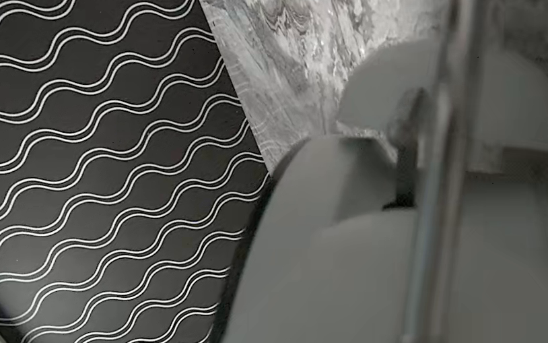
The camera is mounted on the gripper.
Question: How far is it from pixel (51, 90) over to pixel (216, 123)?
A) 31.9 cm
B) 55.0 cm
C) 18.6 cm
D) 94.6 cm
Answer: C

Question: Depth-wise, pixel (101, 12) or pixel (343, 14): which comes first?
A) pixel (343, 14)
B) pixel (101, 12)
Answer: A

Question: 100 cm: is pixel (40, 69) farther than that from the camera?
A) Yes
B) No
Answer: B

Question: Pixel (51, 90) is how far from the camera?
A) 58.1 cm
B) 127.1 cm
Answer: A

Question: Compute the depth of pixel (182, 112) in camera coordinates.
A) 38.3 cm
B) 61.8 cm
C) 23.7 cm
D) 99.7 cm
Answer: B

Question: distance from pixel (343, 14) to pixel (182, 112)?
A) 214.8 cm
B) 98.8 cm
C) 45.4 cm
Answer: C

Question: What's the camera's distance to pixel (216, 123)?
A) 131.5 cm
B) 63.1 cm
Answer: B

